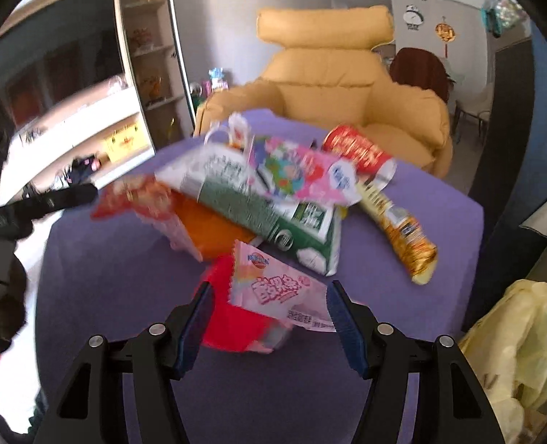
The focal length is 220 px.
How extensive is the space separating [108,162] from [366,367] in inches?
78.38

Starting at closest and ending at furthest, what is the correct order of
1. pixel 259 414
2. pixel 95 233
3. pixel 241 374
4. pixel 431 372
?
pixel 431 372 → pixel 259 414 → pixel 241 374 → pixel 95 233

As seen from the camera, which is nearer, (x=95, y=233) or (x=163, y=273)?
(x=163, y=273)

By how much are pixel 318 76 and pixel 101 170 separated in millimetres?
1615

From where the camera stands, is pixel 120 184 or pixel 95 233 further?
pixel 95 233

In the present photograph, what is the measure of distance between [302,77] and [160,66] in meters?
1.394

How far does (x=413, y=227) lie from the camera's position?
0.564 feet

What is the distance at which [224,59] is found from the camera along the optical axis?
74.63 inches

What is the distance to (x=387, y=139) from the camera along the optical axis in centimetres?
48.1

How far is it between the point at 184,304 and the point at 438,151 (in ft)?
1.953

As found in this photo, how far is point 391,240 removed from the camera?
7.35 inches

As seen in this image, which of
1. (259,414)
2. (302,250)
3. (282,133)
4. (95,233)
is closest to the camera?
(259,414)

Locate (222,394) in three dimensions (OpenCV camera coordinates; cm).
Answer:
(-3.5, 11.8, 11.6)

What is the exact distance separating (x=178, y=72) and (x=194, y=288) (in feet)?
6.433

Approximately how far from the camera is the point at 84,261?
215mm

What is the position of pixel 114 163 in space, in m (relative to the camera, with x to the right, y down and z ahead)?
(-1.220, -0.464, 1.375)

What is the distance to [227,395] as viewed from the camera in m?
0.116

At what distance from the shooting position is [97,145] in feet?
4.211

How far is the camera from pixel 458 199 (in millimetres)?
242

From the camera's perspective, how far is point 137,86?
1.198 meters

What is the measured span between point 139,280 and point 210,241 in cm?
10.1

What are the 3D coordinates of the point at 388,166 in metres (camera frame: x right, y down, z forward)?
(0.140, -0.068, 0.241)

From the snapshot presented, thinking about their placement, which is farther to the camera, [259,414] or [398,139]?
[398,139]
